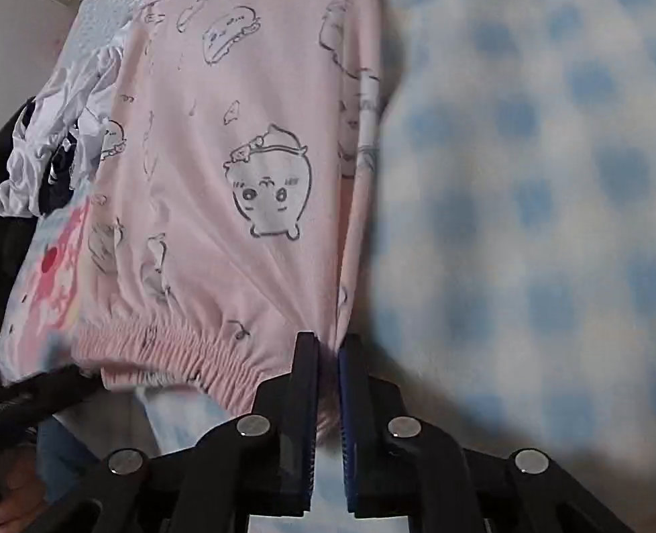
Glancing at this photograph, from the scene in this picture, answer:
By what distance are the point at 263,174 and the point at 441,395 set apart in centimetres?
9.9

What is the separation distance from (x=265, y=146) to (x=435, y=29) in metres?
0.078

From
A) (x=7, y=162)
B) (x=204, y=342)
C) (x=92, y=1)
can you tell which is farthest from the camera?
(x=92, y=1)

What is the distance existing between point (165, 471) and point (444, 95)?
5.05 inches

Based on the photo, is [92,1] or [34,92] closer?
[92,1]

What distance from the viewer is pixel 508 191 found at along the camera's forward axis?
103 millimetres

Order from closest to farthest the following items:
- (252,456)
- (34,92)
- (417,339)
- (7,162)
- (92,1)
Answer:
(252,456) < (417,339) < (7,162) < (92,1) < (34,92)

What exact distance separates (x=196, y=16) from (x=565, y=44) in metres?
0.218

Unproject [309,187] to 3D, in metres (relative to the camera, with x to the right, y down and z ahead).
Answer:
(-0.006, -0.027, 0.138)

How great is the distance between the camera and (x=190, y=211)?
0.169m

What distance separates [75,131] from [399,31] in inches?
15.81

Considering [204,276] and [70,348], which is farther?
[70,348]

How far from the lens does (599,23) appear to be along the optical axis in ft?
0.281

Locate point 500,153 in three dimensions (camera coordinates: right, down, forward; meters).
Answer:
(0.049, -0.031, 0.106)

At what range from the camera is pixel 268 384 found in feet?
0.331

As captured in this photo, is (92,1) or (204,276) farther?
(92,1)

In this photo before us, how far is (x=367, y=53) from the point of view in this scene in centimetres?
13.9

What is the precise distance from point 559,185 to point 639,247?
27 mm

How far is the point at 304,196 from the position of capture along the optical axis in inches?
5.46

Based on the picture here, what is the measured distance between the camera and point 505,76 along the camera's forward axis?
0.108 meters

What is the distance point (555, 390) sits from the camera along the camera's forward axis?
0.285ft

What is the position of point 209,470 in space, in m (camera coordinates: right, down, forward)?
(-0.021, 0.037, 0.066)

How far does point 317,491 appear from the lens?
0.426 ft
